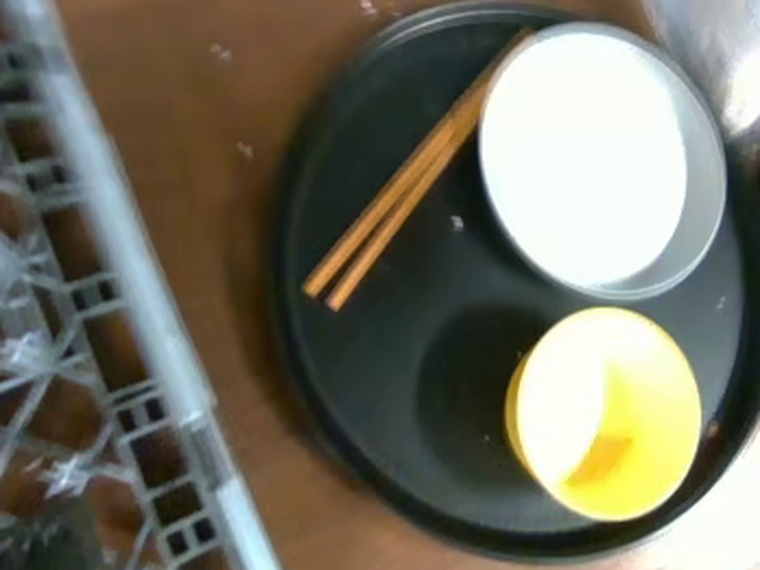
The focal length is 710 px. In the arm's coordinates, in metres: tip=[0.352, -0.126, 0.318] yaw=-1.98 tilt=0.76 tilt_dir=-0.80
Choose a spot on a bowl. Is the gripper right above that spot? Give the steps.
Bowl: at (606, 411)
Spot straight below the gripper: (246, 469)
Offset right in the image ≈ 0.225 m
Offset up in the image ≈ 0.037 m
Image right, in the arm's axes = (cos(yaw), sin(yaw)) = (cos(-1.98), sin(-1.98)) = (-0.398, -0.917)
Image up, in the arm's axes = (-sin(yaw), cos(yaw)) = (0.917, -0.398)
Move = offset right × image right + offset up × image up = 0.225 × (-0.398, -0.917) + 0.037 × (0.917, -0.398) = (-0.056, -0.221) m
Target = tip + move = (0.352, -0.126) + (-0.056, -0.221) = (0.296, -0.347) m
Length of the move = √((-0.056)² + (-0.221)²) = 0.228 m
Lined up (within 0.02 m)? 0.228 ≥ 0.02, so no
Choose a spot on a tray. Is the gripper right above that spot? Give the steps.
Tray: at (359, 389)
Spot straight below the gripper: (246, 469)
Offset right in the image ≈ 0.061 m
Offset up in the image ≈ 0.046 m
Image right, in the arm's axes = (cos(yaw), sin(yaw)) = (cos(-1.98), sin(-1.98)) = (-0.398, -0.917)
Image up, in the arm's axes = (-sin(yaw), cos(yaw)) = (0.917, -0.398)
Move = offset right × image right + offset up × image up = 0.061 × (-0.398, -0.917) + 0.046 × (0.917, -0.398) = (0.018, -0.074) m
Target = tip + move = (0.352, -0.126) + (0.018, -0.074) = (0.370, -0.200) m
Length of the move = √(0.018² + (-0.074)²) = 0.076 m
Lined up (within 0.02 m)? 0.076 ≥ 0.02, so no
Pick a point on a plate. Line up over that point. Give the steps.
Plate: at (597, 162)
Spot straight below the gripper: (246, 469)
Offset right in the image ≈ 0.221 m
Offset up in the image ≈ 0.208 m
Image right, in the arm's axes = (cos(yaw), sin(yaw)) = (cos(-1.98), sin(-1.98)) = (-0.398, -0.917)
Image up, in the arm's axes = (-sin(yaw), cos(yaw)) = (0.917, -0.398)
Move = offset right × image right + offset up × image up = 0.221 × (-0.398, -0.917) + 0.208 × (0.917, -0.398) = (0.103, -0.285) m
Target = tip + move = (0.352, -0.126) + (0.103, -0.285) = (0.455, -0.411) m
Length of the move = √(0.103² + (-0.285)²) = 0.303 m
Lined up already (within 0.02 m)? 0.303 ≥ 0.02, so no
